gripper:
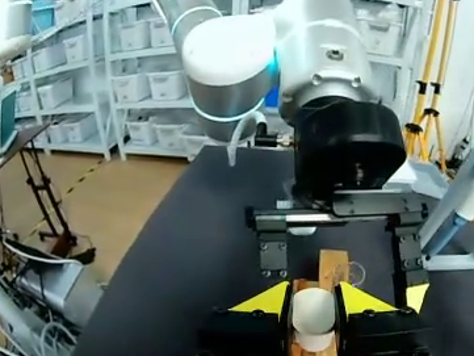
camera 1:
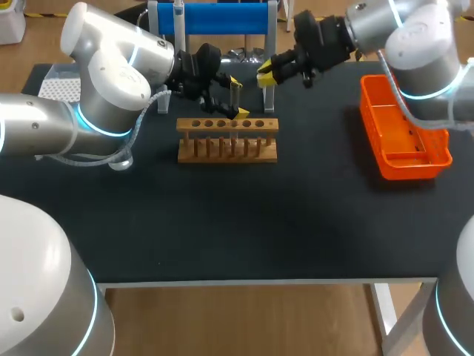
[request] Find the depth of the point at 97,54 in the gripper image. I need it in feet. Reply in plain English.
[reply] I'd say 7.4 feet.
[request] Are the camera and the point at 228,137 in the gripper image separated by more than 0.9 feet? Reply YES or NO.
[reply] YES
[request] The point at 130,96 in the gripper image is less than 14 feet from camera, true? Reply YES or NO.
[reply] YES
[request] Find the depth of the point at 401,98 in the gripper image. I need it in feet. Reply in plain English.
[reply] Estimated at 6.1 feet.
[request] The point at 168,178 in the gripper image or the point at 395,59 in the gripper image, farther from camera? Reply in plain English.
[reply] the point at 168,178 in the gripper image
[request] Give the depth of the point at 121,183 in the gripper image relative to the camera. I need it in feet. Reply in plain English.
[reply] The point at 121,183 in the gripper image sits about 7.1 feet away.
